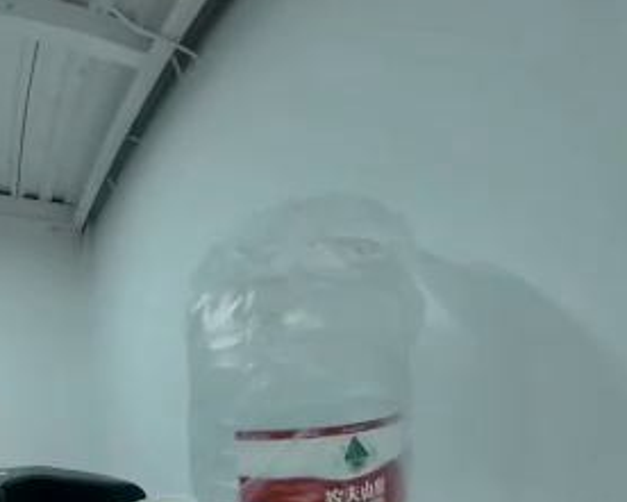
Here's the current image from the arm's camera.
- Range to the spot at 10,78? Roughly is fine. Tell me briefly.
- Looks like 1.4 m.
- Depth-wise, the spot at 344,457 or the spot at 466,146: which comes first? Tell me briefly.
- The spot at 344,457, it seems.
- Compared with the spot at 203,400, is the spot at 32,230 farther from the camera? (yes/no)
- yes
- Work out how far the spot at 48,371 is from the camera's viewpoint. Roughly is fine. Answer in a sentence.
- The depth is 2.1 m.
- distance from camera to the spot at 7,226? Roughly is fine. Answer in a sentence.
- I'd estimate 2.3 m.
